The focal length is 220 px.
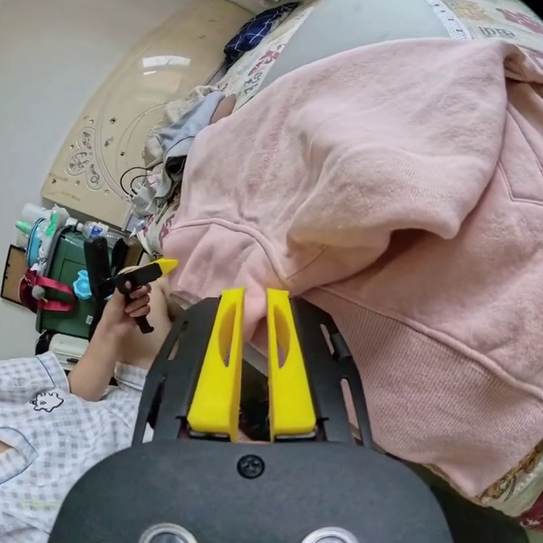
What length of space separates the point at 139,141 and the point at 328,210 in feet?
6.28

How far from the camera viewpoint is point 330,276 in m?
0.23

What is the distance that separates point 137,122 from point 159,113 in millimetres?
197

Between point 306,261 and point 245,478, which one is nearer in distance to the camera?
point 245,478

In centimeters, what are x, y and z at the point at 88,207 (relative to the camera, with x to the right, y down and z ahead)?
(-137.4, -53.3, 129.7)

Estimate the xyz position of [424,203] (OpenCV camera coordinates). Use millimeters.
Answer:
(97, -44, 120)

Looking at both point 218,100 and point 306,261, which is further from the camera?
point 218,100

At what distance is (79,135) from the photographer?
1139mm

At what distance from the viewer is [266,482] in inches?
1.45

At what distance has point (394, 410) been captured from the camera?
0.16 meters

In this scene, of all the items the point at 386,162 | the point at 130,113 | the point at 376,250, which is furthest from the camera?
the point at 130,113

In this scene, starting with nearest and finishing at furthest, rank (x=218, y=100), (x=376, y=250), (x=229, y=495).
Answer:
1. (x=229, y=495)
2. (x=376, y=250)
3. (x=218, y=100)

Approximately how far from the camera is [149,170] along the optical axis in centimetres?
118.0

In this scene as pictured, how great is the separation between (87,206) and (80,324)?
2.950 feet

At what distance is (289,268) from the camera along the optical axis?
0.834 ft

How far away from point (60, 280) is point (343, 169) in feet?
5.35

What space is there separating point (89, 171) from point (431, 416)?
208.8cm

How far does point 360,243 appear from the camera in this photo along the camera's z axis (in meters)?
0.18

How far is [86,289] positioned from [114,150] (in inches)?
44.97

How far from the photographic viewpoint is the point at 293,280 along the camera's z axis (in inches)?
9.83

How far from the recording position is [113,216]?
1.43 m

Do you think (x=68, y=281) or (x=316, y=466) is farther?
(x=68, y=281)

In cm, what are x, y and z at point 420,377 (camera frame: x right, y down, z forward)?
(13.4, 8.8, 15.6)
